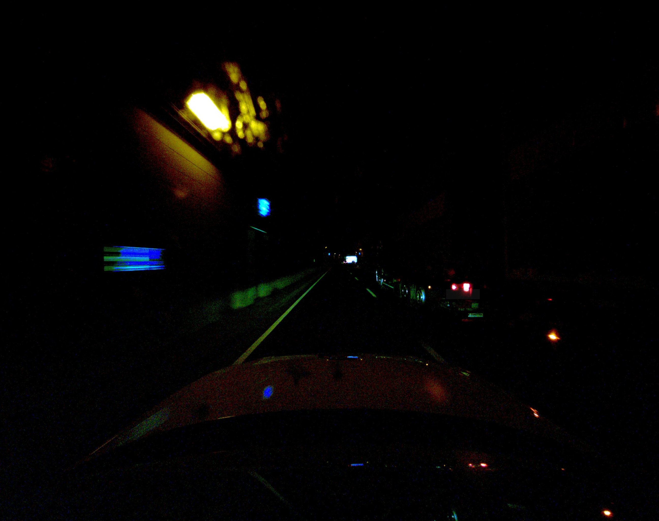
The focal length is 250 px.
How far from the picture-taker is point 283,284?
479 inches

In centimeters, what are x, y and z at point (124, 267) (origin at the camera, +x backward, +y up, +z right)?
(-314, -10, -267)

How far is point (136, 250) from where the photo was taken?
11.0 feet

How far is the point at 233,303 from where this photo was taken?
21.0 feet

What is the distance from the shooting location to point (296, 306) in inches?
324

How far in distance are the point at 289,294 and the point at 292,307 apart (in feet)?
6.73

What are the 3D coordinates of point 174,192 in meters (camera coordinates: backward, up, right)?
(-4.15, 1.10, -2.69)

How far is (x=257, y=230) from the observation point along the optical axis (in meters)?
8.50

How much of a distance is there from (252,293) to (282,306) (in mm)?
1057

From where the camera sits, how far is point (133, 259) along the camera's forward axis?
10.8ft

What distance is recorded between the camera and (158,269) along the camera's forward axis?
3.74 metres

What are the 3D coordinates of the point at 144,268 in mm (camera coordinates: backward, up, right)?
(-3495, -123, -2694)

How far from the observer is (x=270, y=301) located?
8.25m

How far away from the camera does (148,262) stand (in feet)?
11.7

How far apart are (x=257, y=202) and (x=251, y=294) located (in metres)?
3.13
